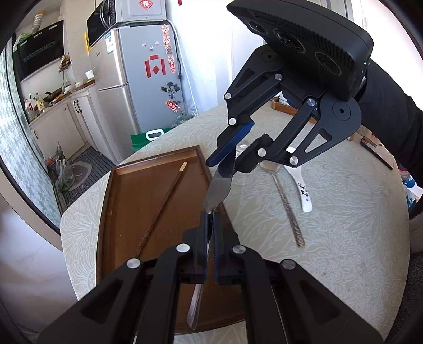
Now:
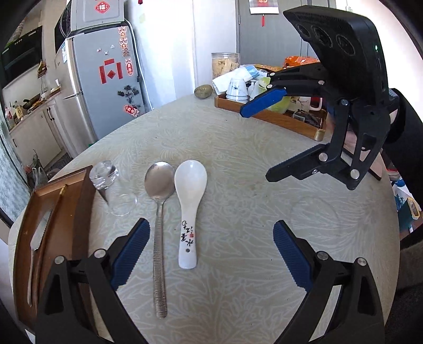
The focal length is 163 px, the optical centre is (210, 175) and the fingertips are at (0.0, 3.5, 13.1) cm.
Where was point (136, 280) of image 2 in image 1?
[277, 226]
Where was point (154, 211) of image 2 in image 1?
[272, 180]
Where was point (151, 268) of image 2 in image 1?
[286, 216]
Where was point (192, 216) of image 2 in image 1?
[302, 180]
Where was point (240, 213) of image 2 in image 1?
[322, 180]
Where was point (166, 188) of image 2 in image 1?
[275, 164]
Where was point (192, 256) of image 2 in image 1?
[310, 203]
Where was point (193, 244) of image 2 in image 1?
[308, 196]
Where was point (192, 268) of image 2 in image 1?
[310, 211]
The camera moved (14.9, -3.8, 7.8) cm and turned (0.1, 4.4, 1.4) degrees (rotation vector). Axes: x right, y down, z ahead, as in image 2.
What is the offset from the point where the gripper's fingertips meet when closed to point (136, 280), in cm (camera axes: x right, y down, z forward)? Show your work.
Same point in image 1: (277, 226)
Lens distortion: too large to triangulate
Depth by eye ≈ 12.4 cm
Right of the camera ≈ -7.3 cm
Down from the camera ≈ 10.3 cm
Offset = (right, down, depth) - fingertips = (-7.3, 10.3, 12.4) - (0.0, 3.5, 13.1) = (-7.3, 6.8, -0.7) cm
Is that point where the fingertips would close? no
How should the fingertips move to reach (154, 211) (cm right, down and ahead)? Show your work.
Same point in image 1: (272, 180)
Lens distortion: too large to triangulate
Depth by eye ≈ 18.4 cm
Right of the camera ≈ -6.7 cm
Down from the camera ≈ 4.3 cm
Offset = (right, down, depth) - fingertips = (-6.7, 4.3, 18.4) - (0.0, 3.5, 13.1) = (-6.7, 0.8, 5.3) cm
Is that point where the fingertips would close? no
